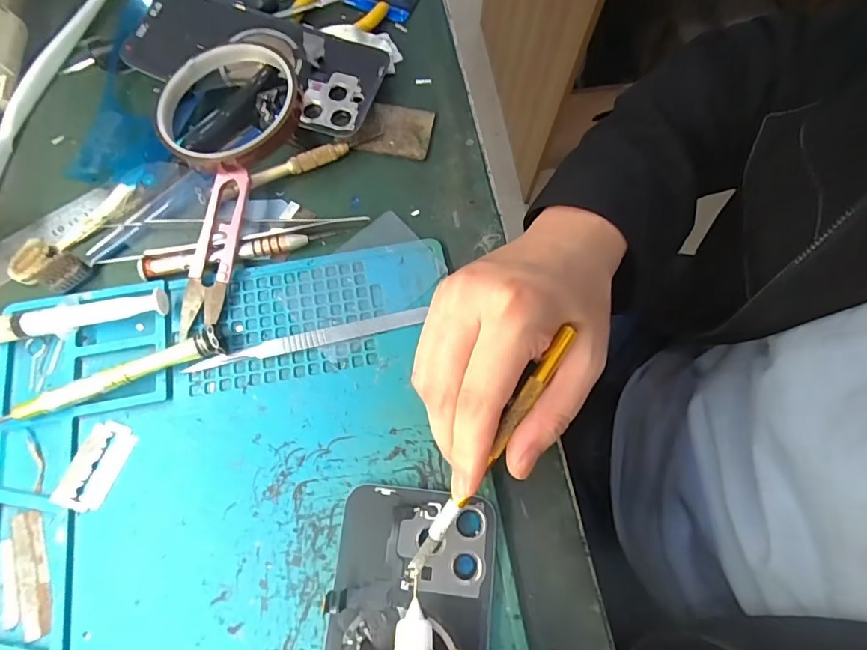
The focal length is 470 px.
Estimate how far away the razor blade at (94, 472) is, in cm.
24.1
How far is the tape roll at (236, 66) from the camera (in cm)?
27.9
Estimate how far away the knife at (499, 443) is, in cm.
21.8
